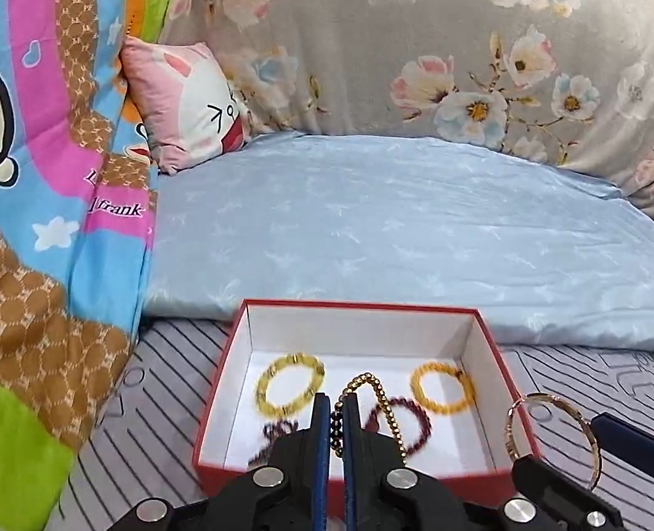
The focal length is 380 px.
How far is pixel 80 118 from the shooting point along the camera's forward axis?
52.0 centimetres

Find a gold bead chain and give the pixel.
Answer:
(383,406)

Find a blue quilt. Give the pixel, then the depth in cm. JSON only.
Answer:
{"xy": [428, 238], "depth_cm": 55.9}

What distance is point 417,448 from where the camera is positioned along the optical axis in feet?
0.917

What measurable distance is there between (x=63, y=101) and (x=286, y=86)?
2.246 feet

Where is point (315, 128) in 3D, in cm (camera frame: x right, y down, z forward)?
(-3.5, -41.4, 108.8)

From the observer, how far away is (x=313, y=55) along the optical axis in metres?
0.947

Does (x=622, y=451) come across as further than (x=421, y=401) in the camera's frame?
No

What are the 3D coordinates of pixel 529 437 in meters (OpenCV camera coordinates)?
(0.143, 0.117, 0.218)

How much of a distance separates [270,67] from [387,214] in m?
0.651

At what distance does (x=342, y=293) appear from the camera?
421 millimetres

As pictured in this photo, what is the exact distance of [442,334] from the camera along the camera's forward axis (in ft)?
1.197

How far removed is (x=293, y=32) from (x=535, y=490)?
109.7 cm

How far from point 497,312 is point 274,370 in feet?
0.840

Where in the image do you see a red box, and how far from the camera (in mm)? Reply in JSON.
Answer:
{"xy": [220, 405], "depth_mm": 263}

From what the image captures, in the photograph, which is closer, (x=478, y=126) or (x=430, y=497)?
(x=430, y=497)

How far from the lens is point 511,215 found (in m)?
0.689

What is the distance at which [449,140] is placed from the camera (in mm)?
1081

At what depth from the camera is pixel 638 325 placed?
0.394 metres

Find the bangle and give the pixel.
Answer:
(551, 435)

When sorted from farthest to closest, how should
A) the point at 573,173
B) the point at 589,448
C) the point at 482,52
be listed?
the point at 573,173
the point at 482,52
the point at 589,448
